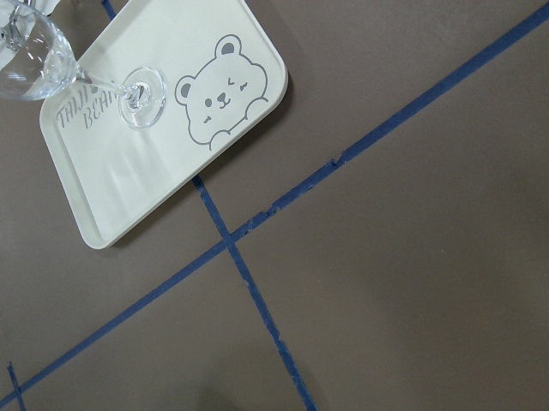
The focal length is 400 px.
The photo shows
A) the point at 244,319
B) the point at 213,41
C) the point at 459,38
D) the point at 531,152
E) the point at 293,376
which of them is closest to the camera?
the point at 531,152

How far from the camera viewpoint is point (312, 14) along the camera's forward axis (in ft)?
1.176

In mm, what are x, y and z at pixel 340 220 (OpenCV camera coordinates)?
(56, 14, 337)

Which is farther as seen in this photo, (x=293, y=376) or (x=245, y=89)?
(x=245, y=89)

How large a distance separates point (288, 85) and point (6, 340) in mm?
523

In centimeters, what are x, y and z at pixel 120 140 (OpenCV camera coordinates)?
(-18.0, -7.4, 46.1)

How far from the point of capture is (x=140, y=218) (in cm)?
42.8

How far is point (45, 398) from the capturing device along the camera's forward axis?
506 mm

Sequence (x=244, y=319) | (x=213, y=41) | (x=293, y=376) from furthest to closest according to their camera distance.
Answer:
1. (x=213, y=41)
2. (x=244, y=319)
3. (x=293, y=376)

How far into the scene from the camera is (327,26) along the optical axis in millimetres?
351

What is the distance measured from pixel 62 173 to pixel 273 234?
30.0 cm

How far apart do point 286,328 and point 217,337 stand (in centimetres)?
7.7

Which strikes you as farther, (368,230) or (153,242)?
(153,242)

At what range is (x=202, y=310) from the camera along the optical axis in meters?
0.399

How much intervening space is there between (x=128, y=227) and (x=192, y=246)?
82mm

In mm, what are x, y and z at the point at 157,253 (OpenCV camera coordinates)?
(-128, 54, 429)

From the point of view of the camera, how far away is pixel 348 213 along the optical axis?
334 millimetres

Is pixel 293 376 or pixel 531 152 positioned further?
pixel 293 376

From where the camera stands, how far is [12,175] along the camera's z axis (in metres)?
0.560

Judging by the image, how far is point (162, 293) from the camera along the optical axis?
1.390 feet

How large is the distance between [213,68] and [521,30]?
0.269 meters

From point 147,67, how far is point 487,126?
0.351 m

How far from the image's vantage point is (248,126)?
1.209ft
